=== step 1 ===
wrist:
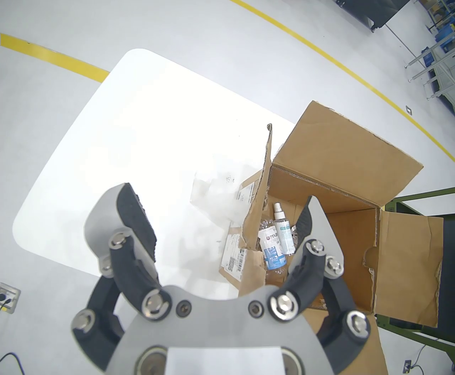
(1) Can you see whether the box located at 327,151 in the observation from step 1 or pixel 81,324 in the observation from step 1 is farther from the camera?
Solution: the box located at 327,151 in the observation from step 1
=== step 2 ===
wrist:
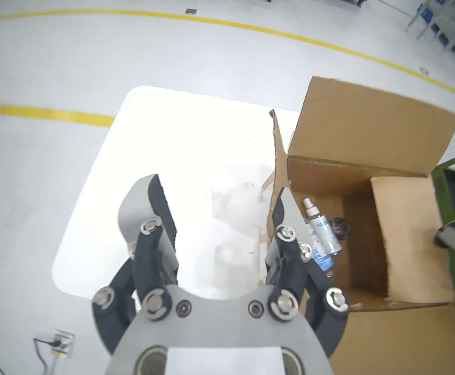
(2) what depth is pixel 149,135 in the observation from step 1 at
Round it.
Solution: 43 centimetres
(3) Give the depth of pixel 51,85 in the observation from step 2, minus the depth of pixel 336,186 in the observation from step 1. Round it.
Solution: 91 centimetres
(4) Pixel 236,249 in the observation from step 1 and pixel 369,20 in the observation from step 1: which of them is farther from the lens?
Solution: pixel 369,20 in the observation from step 1
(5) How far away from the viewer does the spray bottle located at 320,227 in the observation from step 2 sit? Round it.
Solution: 38 centimetres
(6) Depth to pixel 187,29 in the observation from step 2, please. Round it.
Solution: 161 centimetres
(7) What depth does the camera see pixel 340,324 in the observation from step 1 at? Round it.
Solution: 6 centimetres
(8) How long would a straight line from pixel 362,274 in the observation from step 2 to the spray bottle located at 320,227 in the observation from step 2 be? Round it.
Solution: 16 centimetres
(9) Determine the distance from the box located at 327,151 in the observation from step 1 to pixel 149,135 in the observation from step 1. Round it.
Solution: 40 centimetres
